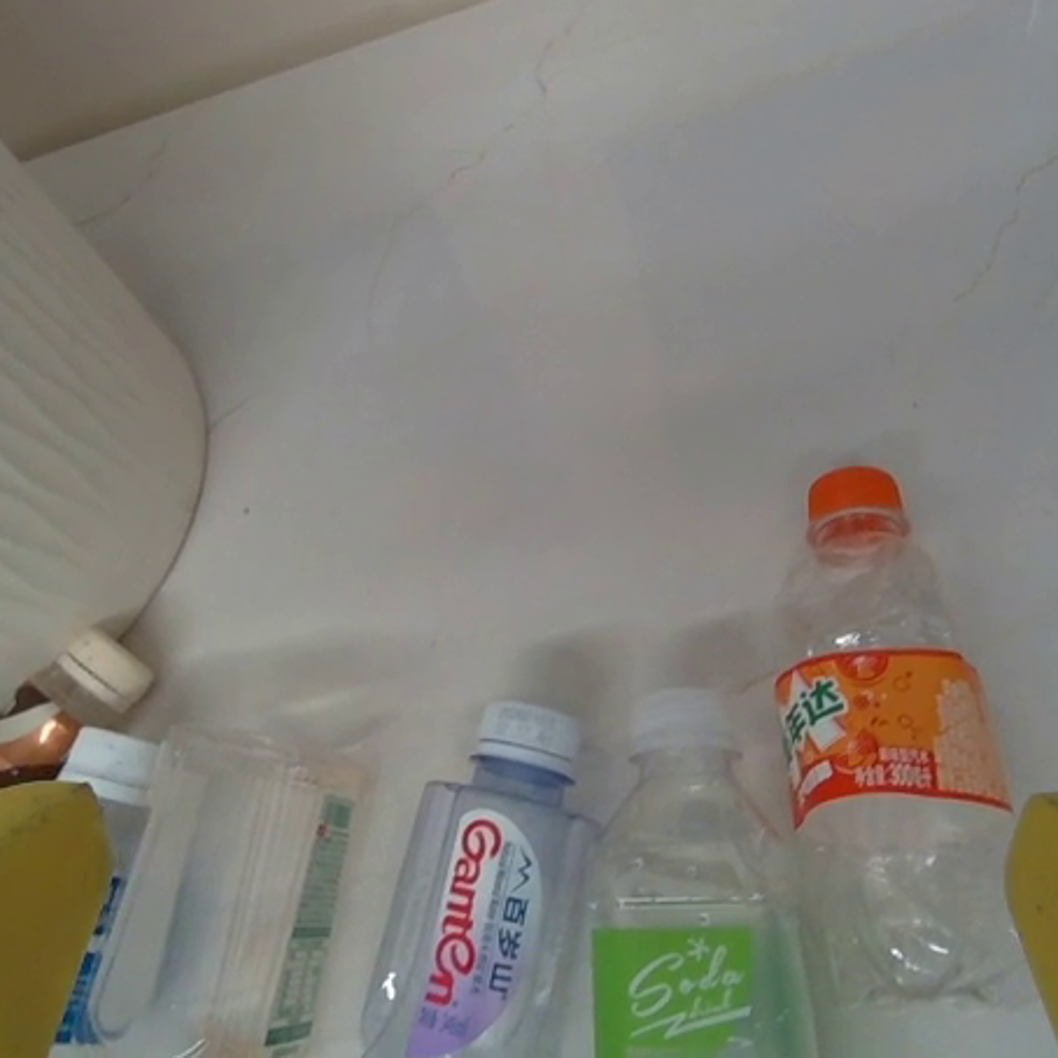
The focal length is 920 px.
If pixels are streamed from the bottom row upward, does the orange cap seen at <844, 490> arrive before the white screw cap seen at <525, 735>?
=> No.
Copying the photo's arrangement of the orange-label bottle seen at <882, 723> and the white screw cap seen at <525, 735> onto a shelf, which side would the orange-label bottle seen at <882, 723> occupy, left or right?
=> Right.
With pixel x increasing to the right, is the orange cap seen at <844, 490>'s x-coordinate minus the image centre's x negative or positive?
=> Positive.
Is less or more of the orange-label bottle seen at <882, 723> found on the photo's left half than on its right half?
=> Less.
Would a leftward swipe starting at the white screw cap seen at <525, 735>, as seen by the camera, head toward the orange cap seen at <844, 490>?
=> No.
